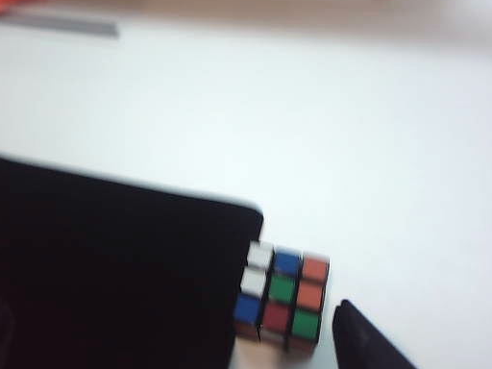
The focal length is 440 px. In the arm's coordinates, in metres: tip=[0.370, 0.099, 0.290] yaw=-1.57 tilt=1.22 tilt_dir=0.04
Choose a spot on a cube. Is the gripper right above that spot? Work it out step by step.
Cube: pixel (283, 296)
Spot straight below the gripper: below the picture
Gap right in the picture ≈ 0.032 m
Gap up in the picture ≈ 0.072 m
Picture right, in the arm's axes = (cos(yaw), sin(yaw)) = (cos(-1.57), sin(-1.57)) = (0.001, -1.000)
Picture up, in the arm's axes = (-sin(yaw), cos(yaw)) = (1.000, 0.001)
Move = gap right × picture right + gap up × picture up = 0.032 × (0.001, -1.000) + 0.072 × (1.000, 0.001) = (0.072, -0.032) m
Goal = tip + move = (0.370, 0.099) + (0.072, -0.032) = (0.442, 0.067) m
Distance to move = √(0.072² + (-0.032)²) = 0.079 m
Lined up (within 0.02 m)? 0.079 ≥ 0.02, so no
